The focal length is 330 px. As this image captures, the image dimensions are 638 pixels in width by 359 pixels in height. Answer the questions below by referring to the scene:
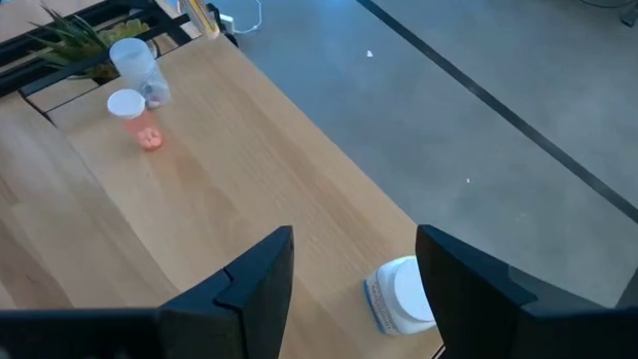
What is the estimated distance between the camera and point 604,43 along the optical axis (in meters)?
2.045

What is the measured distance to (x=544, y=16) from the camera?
6.828ft

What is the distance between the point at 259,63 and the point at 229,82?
1.389 meters

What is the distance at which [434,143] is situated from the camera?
5.187 ft

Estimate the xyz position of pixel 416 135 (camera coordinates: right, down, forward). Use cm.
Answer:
(46.7, -21.2, 159.0)

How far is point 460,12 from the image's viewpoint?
200.1 cm

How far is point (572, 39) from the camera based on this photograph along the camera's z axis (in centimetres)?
202.2

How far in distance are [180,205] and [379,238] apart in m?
0.182

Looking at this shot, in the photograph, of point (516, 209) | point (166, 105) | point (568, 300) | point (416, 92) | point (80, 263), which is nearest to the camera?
point (568, 300)

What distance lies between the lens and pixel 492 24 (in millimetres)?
1993

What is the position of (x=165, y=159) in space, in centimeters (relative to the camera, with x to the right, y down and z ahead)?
(-14.6, -1.9, 32.1)

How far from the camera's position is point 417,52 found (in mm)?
1822

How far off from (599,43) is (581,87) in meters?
0.460

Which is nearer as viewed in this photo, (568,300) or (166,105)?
(568,300)

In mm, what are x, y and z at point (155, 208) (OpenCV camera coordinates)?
(-145, 26, 299)

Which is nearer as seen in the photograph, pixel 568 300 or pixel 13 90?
pixel 568 300

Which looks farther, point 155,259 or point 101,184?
point 101,184

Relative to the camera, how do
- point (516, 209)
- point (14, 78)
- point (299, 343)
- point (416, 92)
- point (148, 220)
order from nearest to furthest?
1. point (299, 343)
2. point (148, 220)
3. point (14, 78)
4. point (516, 209)
5. point (416, 92)

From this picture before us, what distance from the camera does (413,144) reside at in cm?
156.5

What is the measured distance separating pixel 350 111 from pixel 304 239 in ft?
4.492

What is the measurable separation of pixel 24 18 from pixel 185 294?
2.370 feet

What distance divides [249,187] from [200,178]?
0.047m

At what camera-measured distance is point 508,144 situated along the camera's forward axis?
163.0 cm
